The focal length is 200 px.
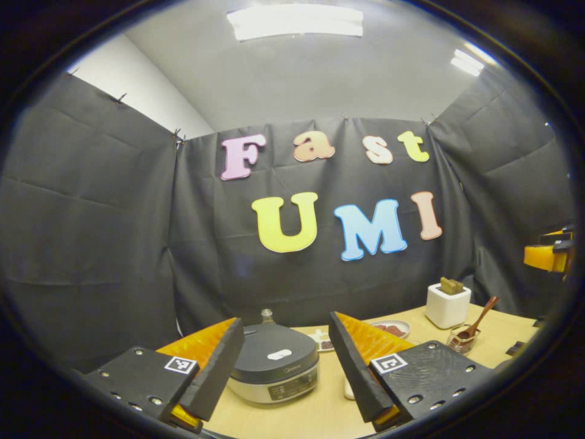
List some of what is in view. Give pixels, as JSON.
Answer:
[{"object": "pale wooden tabletop", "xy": [315, 411]}, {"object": "closed dark-lidded round rice cooker", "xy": [273, 371]}, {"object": "white toaster", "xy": [448, 305]}]

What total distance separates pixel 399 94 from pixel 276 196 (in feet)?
7.410

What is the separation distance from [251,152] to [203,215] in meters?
0.566

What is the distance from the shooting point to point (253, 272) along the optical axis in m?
0.994

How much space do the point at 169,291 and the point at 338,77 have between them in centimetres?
303.4

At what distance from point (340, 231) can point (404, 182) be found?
0.558m

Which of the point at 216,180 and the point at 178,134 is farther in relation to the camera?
the point at 178,134

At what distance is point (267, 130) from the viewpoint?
1271 mm

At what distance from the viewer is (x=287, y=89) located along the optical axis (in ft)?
7.309

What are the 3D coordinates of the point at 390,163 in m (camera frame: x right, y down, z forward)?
(0.638, -0.413, 1.095)

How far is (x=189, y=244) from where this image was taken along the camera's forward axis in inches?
41.84

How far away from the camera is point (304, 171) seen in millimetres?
1130

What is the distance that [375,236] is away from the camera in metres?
0.971

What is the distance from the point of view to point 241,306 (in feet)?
3.118

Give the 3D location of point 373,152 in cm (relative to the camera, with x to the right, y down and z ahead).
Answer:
(53.2, -50.0, 112.9)

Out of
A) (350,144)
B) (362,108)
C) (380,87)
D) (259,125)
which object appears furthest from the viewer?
(362,108)

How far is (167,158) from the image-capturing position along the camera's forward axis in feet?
3.817

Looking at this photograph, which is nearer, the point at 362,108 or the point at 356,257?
the point at 356,257
